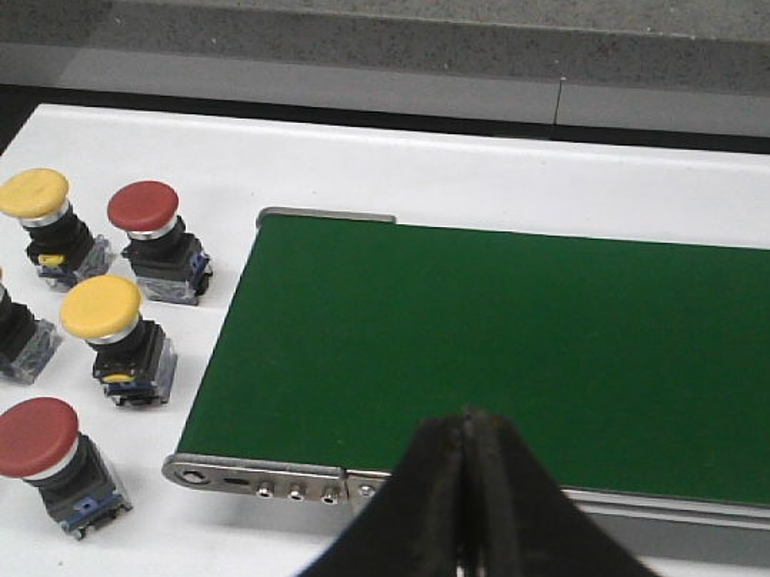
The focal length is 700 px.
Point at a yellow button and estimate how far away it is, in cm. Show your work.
Pixel: (100, 306)
Endpoints: (62, 307), (139, 307)
Size in pixels = 139 − 62 = 77 px
Actual size ≈ 3.6 cm
Distance = focal length × actual size ÷ size in pixels = 700 × 3.6 ÷ 77 = 32.7 cm
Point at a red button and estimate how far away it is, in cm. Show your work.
Pixel: (39, 430)
Endpoints: (39, 397), (39, 472)
Size in pixels = 472 − 397 = 75 px
Actual size ≈ 3.5 cm
Distance = focal length × actual size ÷ size in pixels = 700 × 3.5 ÷ 75 = 32.7 cm
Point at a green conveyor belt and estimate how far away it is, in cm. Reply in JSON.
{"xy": [735, 376], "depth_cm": 33.9}
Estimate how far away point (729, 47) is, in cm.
47.1
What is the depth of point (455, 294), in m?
0.369
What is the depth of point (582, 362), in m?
0.343
